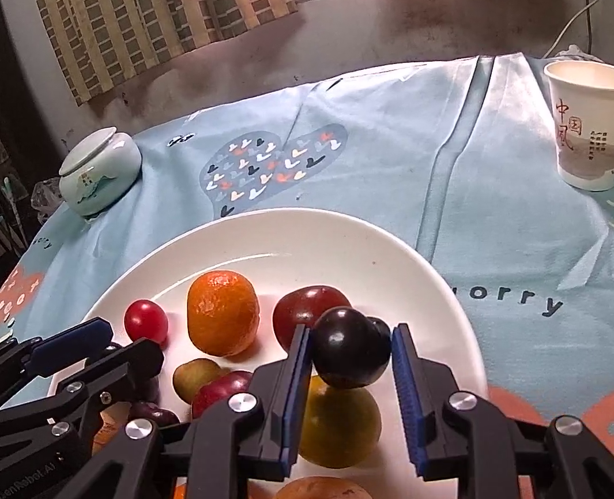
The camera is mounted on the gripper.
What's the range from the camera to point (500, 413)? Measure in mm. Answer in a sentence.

Along the camera's viewing axis, point (500, 413) is 65 millimeters out.

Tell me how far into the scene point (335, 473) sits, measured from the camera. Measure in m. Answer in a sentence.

Seen from the camera, point (335, 473) lies at a depth of 0.132 meters.

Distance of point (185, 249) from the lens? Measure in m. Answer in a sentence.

Point (185, 249) has a depth from the camera of 0.247 meters.

